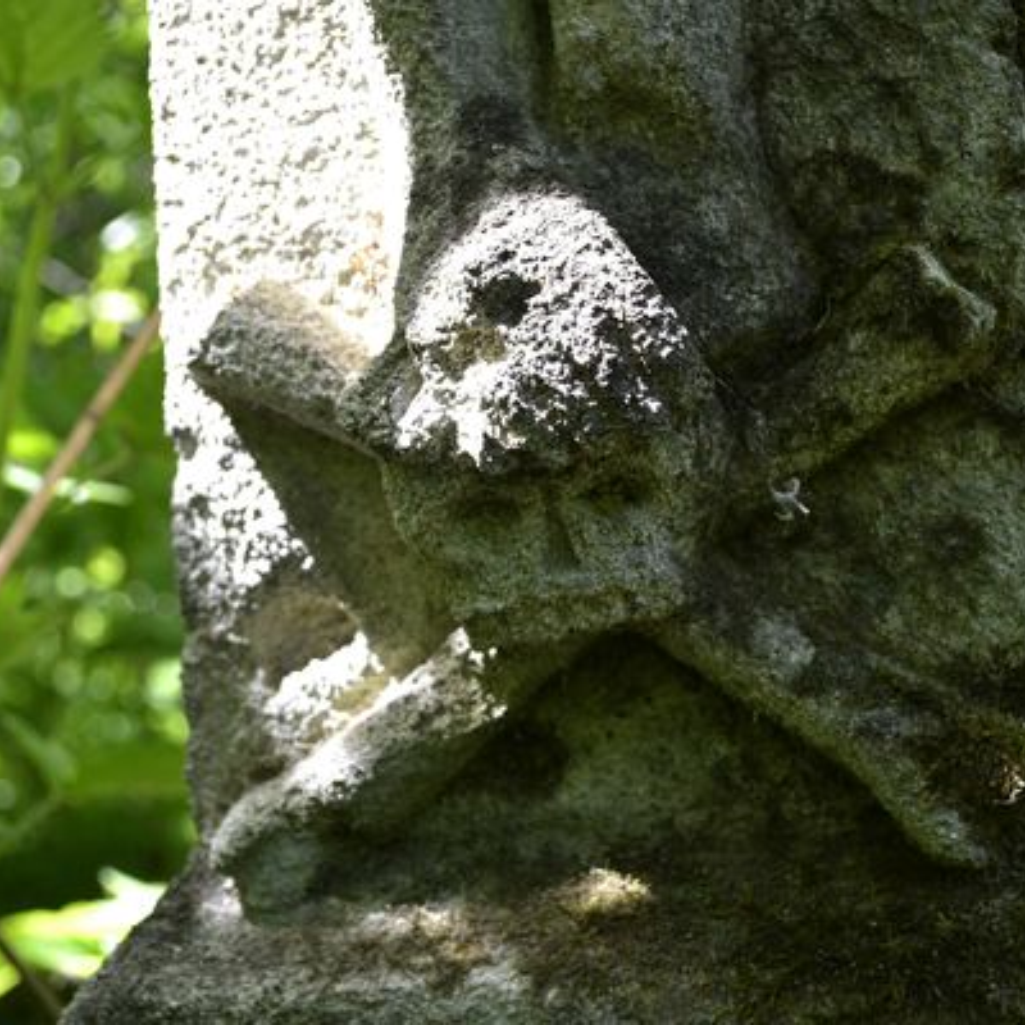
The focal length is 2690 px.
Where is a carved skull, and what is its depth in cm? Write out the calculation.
Location: (549, 426)
Edge pixels: (524, 196), (575, 631)
Size in pixels = sqrt((575 - 524)**2 + (631 - 196)**2) = 438 px
Real size ~ 14.5 cm
Distance = focal length * real size / size in pixels = 2690 * 14.5 / 438 = 89.1 cm
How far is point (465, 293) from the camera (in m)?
0.89
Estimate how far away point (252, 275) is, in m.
0.98
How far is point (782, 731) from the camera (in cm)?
92.6
